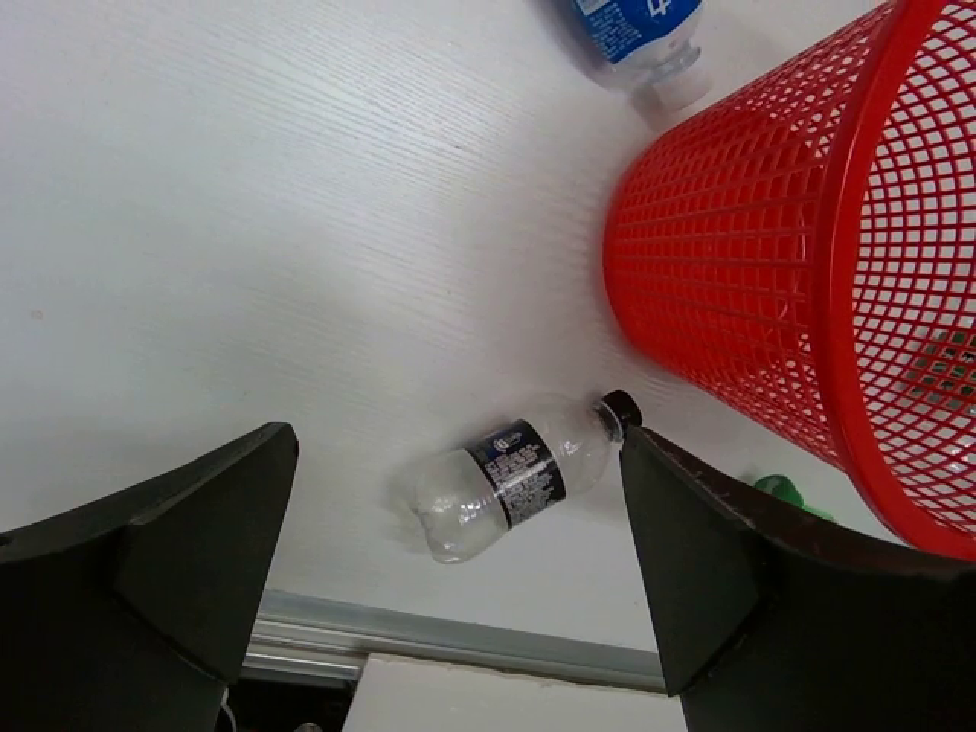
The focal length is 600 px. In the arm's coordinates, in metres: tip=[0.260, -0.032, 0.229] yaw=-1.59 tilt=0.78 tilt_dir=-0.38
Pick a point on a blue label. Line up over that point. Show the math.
Blue label: at (621, 26)
Spot straight below the gripper: (349, 342)
Error right in the image ≈ 0.145 m
Error up in the image ≈ 0.174 m
Image right, in the arm's axes = (cos(yaw), sin(yaw)) = (cos(-1.59), sin(-1.59)) = (-0.019, -1.000)
Image up, in the arm's axes = (-sin(yaw), cos(yaw)) = (1.000, -0.019)
Move = error right × image right + error up × image up = 0.145 × (-0.019, -1.000) + 0.174 × (1.000, -0.019) = (0.171, -0.148) m
Goal = tip + move = (0.260, -0.032) + (0.171, -0.148) = (0.431, -0.180) m
Distance to move = √(0.171² + (-0.148)²) = 0.226 m
Lined up already (within 0.02 m)? 0.226 ≥ 0.02, so no
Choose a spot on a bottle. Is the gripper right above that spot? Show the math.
Bottle: at (476, 491)
Spot straight below the gripper: (349, 342)
Error right in the image ≈ 0.063 m
Error up in the image ≈ -0.081 m
Image right, in the arm's axes = (cos(yaw), sin(yaw)) = (cos(-1.59), sin(-1.59)) = (-0.019, -1.000)
Image up, in the arm's axes = (-sin(yaw), cos(yaw)) = (1.000, -0.019)
Move = error right × image right + error up × image up = 0.063 × (-0.019, -1.000) + (-0.081) × (1.000, -0.019) = (-0.082, -0.061) m
Goal = tip + move = (0.260, -0.032) + (-0.082, -0.061) = (0.178, -0.093) m
Distance to move = √((-0.082)² + (-0.061)²) = 0.102 m
Lined up (within 0.02 m)? 0.102 ≥ 0.02, so no
